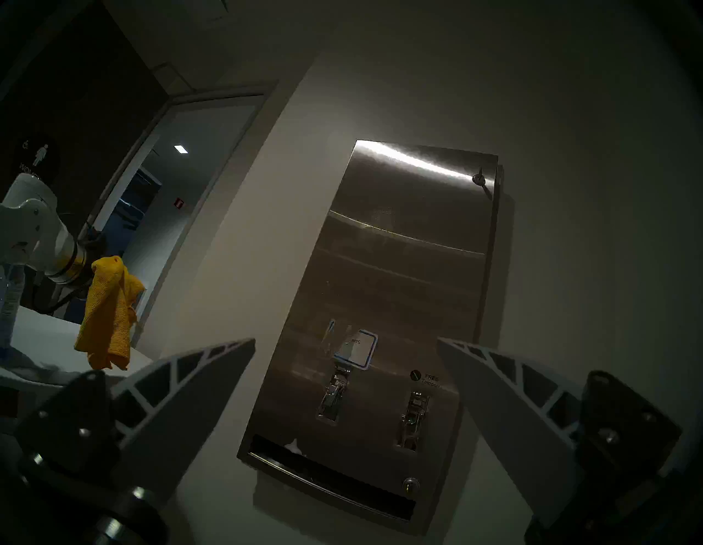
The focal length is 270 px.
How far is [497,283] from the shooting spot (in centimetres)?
46.1

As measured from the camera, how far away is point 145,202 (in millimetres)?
3615

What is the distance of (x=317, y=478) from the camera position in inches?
14.31

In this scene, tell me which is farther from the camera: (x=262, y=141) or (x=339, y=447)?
(x=262, y=141)

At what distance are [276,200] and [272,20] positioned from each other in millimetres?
1375

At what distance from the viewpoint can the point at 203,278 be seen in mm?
606

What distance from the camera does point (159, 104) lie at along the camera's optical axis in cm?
152.8

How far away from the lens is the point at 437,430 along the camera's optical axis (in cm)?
35.5

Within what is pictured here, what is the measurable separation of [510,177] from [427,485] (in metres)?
0.59

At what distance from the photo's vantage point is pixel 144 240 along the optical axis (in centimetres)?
332.7

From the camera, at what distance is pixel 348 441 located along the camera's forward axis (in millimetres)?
374

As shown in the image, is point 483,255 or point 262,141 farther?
point 262,141

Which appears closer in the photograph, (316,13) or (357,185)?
(357,185)

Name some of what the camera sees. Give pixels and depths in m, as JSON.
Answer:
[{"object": "tall brushed steel dispenser", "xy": [410, 247], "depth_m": 0.464}]

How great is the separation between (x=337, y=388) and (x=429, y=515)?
9.21 inches

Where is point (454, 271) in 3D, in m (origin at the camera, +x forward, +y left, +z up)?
(0.433, -0.178, -0.002)

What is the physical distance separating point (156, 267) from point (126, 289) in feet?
10.86

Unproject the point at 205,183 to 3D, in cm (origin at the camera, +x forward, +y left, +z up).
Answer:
(329.9, 183.5, 112.6)
